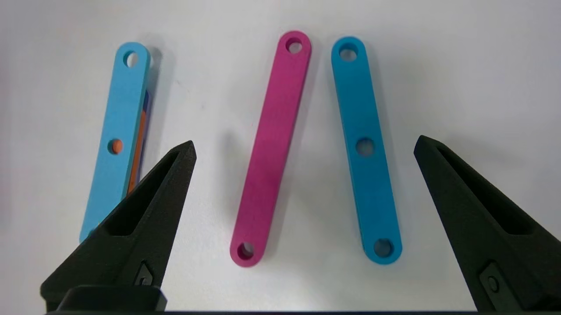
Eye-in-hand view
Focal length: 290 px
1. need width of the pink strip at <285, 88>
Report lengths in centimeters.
About 1.8 cm, judging by the image.
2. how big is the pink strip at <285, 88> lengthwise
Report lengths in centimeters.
around 12.7 cm
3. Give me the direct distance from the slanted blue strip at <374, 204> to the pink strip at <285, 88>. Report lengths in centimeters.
7.5 cm
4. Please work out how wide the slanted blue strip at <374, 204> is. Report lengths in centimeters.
1.8 cm or so.
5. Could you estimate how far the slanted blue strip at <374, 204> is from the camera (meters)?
Somewhere near 0.140 m.
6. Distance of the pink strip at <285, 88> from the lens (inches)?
About 5.9 in.
